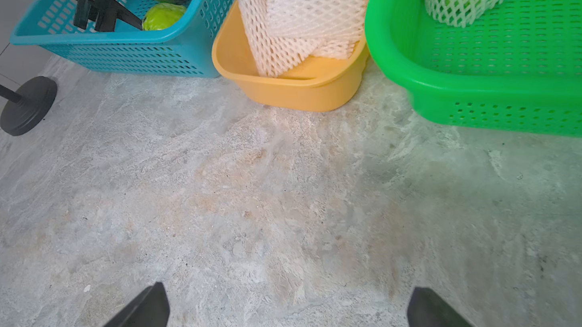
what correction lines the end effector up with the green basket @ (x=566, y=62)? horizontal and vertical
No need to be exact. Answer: I'd say 24 centimetres to the right and 4 centimetres up.
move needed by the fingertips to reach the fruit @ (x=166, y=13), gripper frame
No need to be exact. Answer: That's 16 centimetres to the left, 7 centimetres up and 31 centimetres forward.
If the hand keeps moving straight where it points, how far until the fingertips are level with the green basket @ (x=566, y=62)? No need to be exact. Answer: The green basket @ (x=566, y=62): 18 centimetres.
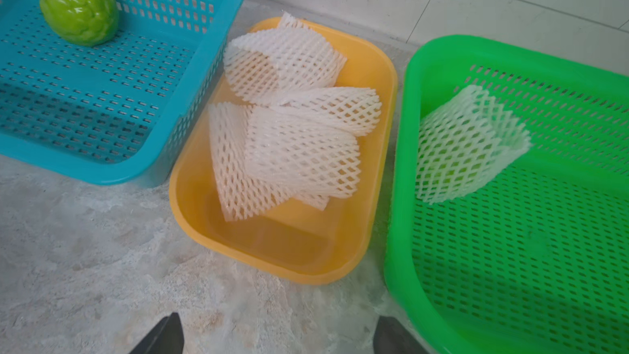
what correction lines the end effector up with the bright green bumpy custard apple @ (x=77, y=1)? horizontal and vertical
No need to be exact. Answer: I'd say 22 centimetres to the left and 11 centimetres up.
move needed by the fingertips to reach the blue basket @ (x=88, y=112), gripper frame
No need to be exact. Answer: That's 22 centimetres to the left, 1 centimetre up and 24 centimetres forward.
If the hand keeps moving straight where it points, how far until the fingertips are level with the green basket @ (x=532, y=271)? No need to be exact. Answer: The green basket @ (x=532, y=271): 14 centimetres.
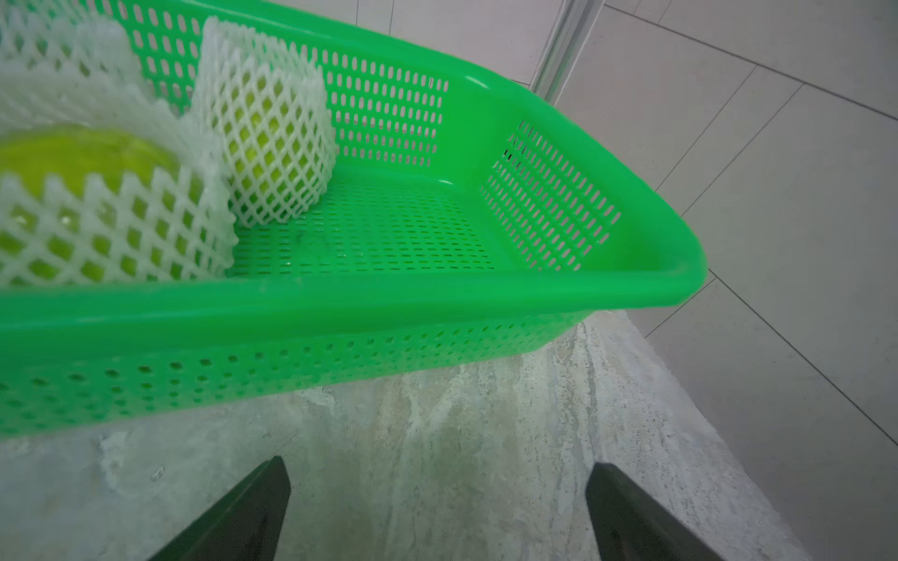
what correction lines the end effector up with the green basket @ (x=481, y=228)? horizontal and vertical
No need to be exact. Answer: I'd say 4 centimetres to the right and 1 centimetre up.
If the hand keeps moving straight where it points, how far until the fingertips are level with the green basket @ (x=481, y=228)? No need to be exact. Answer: The green basket @ (x=481, y=228): 22 centimetres.
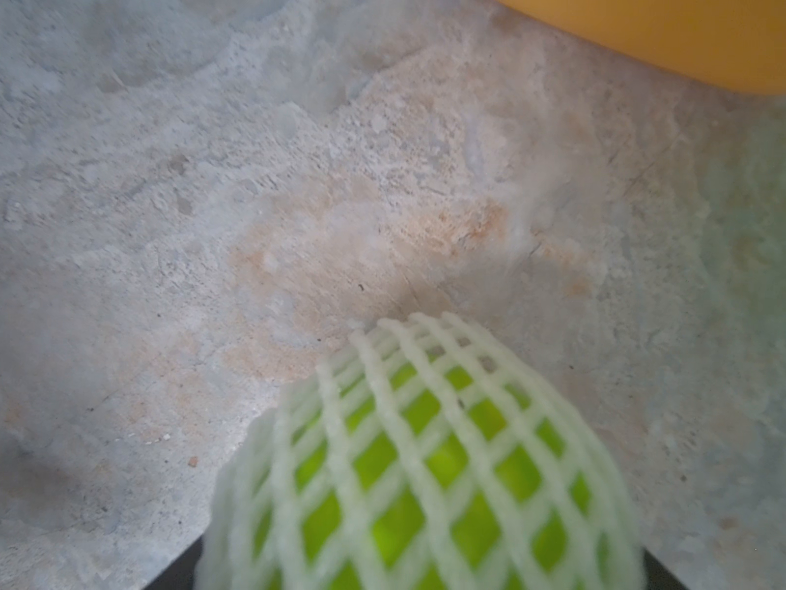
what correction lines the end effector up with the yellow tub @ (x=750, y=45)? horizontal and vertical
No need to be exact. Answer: I'd say 8 centimetres to the right and 11 centimetres up.
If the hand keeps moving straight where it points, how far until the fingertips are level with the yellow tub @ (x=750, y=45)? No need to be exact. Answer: The yellow tub @ (x=750, y=45): 3 centimetres.
